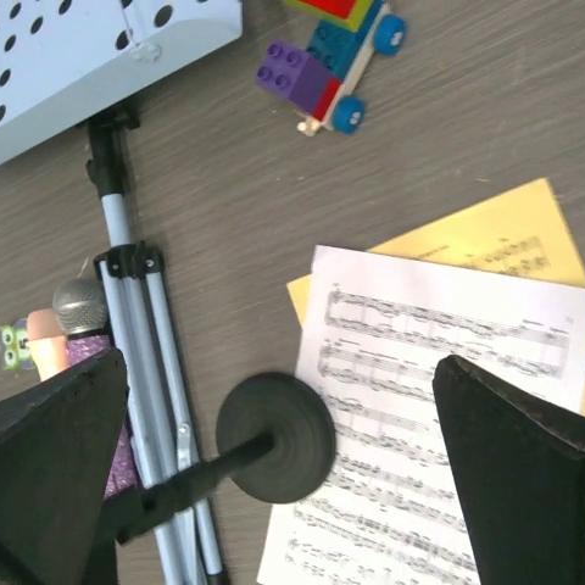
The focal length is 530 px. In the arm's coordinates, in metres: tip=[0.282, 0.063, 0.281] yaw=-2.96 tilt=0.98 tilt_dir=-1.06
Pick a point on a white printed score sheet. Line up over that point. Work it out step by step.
White printed score sheet: pixel (401, 311)
Spot straight below the gripper: (441, 332)
Gap right in the picture ~ -0.030 m
Gap up in the picture ~ 0.016 m
Picture right, in the arm's axes = (cos(yaw), sin(yaw)) = (cos(-2.96), sin(-2.96)) = (-0.984, -0.181)
Picture up, in the arm's axes = (-sin(yaw), cos(yaw)) = (0.181, -0.984)
Move = gap right * picture right + gap up * picture up = -0.030 * (-0.984, -0.181) + 0.016 * (0.181, -0.984) = (0.032, -0.010) m
Target = tip + move = (0.282, 0.063) + (0.032, -0.010) = (0.314, 0.053) m
Distance to move = sqrt(0.032**2 + (-0.010)**2) = 0.034 m
Lined up to begin with (within 0.02 m)? 0.034 >= 0.02, so no
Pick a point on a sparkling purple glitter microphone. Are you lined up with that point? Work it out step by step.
Sparkling purple glitter microphone: pixel (78, 301)
Spot straight below the gripper: (441, 332)
Gap right in the picture ~ -0.322 m
Gap up in the picture ~ 0.026 m
Picture right, in the arm's axes = (cos(yaw), sin(yaw)) = (cos(-2.96), sin(-2.96)) = (-0.984, -0.181)
Picture up, in the arm's axes = (-sin(yaw), cos(yaw)) = (0.181, -0.984)
Move = gap right * picture right + gap up * picture up = -0.322 * (-0.984, -0.181) + 0.026 * (0.181, -0.984) = (0.322, 0.033) m
Target = tip + move = (0.282, 0.063) + (0.322, 0.033) = (0.604, 0.096) m
Distance to move = sqrt(0.322**2 + 0.033**2) = 0.324 m
Lined up (within 0.02 m)? 0.324 >= 0.02, so no
